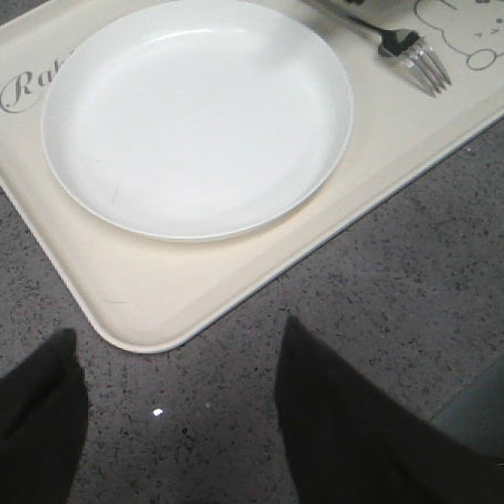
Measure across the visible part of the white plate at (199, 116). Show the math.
Physical span ~ 18.1 cm
Edges: (42, 119), (351, 119)
Apparent span = 351 - 42 = 309 px
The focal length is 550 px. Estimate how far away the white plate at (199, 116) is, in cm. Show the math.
Depth = focal length * physical span / apparent span = 550 * 18.1 / 309 = 32.2 cm
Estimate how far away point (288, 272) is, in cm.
28.7
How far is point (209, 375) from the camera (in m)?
0.27
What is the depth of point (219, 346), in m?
0.27
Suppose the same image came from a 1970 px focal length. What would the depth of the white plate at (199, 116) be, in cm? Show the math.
Depth = focal length * physical span / apparent span = 1970 * 18.1 / 309 = 115.4 cm
